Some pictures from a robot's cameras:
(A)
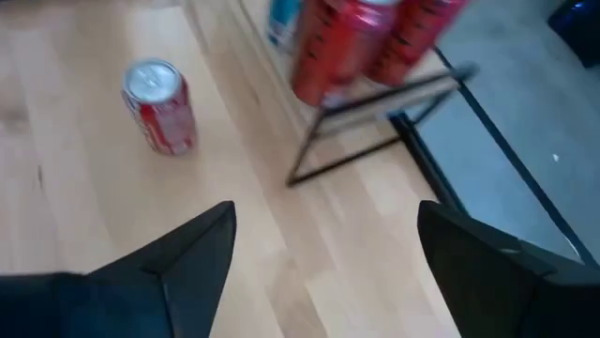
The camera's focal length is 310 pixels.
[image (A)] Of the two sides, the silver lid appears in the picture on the left.
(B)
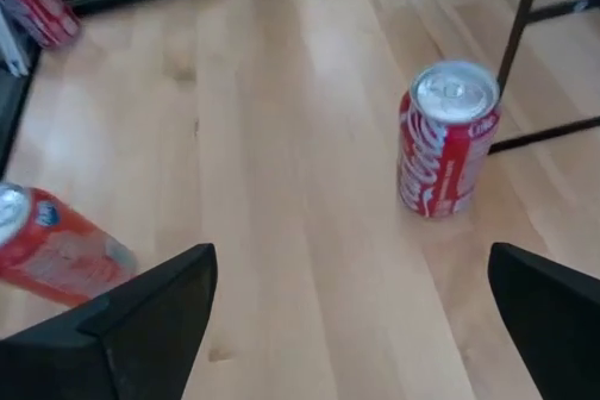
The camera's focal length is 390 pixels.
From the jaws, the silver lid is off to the right as seen in the photo.
